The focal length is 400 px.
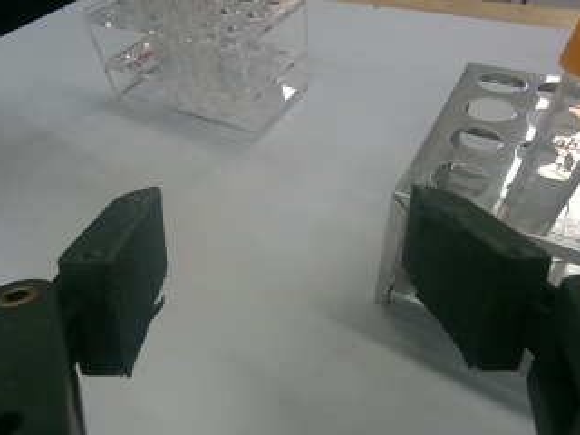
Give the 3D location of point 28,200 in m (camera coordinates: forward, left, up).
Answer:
(0.258, 0.182, 0.012)

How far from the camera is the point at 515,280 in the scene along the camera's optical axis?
75 millimetres

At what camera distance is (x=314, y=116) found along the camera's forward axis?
11.88 inches

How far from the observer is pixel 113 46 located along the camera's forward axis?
416 mm

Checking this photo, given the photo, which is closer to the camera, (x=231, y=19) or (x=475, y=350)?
(x=475, y=350)

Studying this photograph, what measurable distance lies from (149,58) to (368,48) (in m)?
0.199

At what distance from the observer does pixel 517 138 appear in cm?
15.5

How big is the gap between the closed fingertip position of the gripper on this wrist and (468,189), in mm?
70

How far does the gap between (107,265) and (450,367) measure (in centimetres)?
15.6

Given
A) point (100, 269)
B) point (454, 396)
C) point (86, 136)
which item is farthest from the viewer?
point (86, 136)

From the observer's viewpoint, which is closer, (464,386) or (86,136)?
(464,386)

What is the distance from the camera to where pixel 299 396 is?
16.7cm

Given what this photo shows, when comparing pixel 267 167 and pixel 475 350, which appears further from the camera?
pixel 267 167

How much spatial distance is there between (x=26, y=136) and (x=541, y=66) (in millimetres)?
422

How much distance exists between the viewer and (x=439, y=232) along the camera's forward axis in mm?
92

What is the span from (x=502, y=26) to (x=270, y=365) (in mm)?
377

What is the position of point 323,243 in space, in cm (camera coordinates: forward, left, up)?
(22.0, -1.8, -1.5)

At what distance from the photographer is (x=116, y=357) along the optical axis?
71mm

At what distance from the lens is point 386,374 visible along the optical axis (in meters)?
0.172

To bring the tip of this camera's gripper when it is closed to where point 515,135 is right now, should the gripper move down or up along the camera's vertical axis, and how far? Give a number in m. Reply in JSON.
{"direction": "up", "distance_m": 0.038}

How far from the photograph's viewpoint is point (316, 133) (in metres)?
0.288

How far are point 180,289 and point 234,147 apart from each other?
120mm

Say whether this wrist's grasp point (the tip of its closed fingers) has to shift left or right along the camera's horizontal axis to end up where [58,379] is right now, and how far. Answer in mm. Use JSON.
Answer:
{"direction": "left", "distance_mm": 29}

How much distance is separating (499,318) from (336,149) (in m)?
0.209

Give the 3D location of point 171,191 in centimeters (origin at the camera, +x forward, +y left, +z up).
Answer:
(25.5, 7.9, 1.7)

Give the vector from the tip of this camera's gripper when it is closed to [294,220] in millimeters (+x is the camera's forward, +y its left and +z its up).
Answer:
(120, -3, 5)

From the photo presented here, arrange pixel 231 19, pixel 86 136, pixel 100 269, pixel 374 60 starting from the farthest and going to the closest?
pixel 374 60
pixel 86 136
pixel 231 19
pixel 100 269
